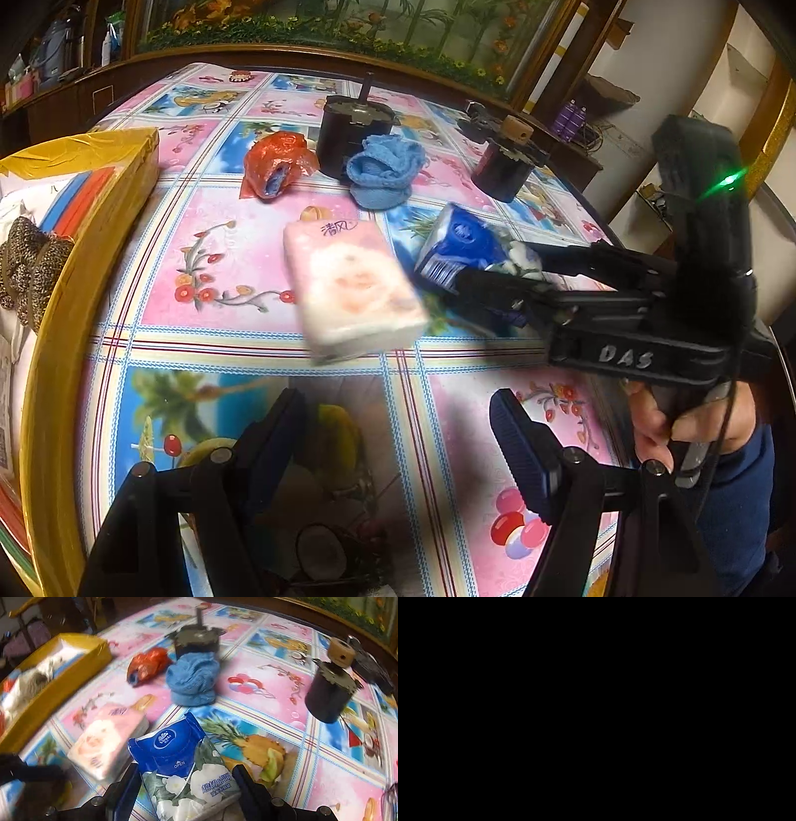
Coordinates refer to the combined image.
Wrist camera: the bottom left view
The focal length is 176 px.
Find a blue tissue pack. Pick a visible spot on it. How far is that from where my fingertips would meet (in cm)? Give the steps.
Where the fingertips would meet: at (187, 769), depth ≈ 12.9 cm
Blue tissue pack: at (185, 775), depth ≈ 10.8 cm
Forward = object depth − fingertip depth = 10.8 − 12.9 = -2.1 cm
Right of the fingertips ≈ -0.1 cm
Down from the fingertips ≈ -0.2 cm
Distance = √(forward² + right² + down²) = √((-2.1)² + (-0.1)² + (-0.2)²) = 2.1 cm
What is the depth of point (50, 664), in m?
0.250
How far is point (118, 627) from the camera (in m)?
0.401
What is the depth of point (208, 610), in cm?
46.1
